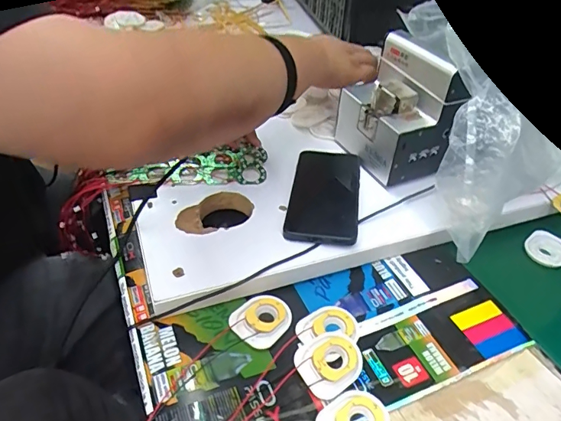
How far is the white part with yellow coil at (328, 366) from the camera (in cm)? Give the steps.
Endpoints: (302, 379), (356, 343)
Physical size ~ 5.7 cm
Size in pixels = sqrt((356 - 302)**2 + (379 - 343)**2) = 65 px
Focal length ~ 450 px
Depth = focal length * physical size / size in pixels = 450 * 5.7 / 65 = 39.5 cm
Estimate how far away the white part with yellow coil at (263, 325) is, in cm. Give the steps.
Endpoints: (242, 340), (282, 299)
Physical size ~ 5.5 cm
Size in pixels = sqrt((282 - 242)**2 + (340 - 299)**2) = 57 px
Depth = focal length * physical size / size in pixels = 450 * 5.5 / 57 = 43.4 cm
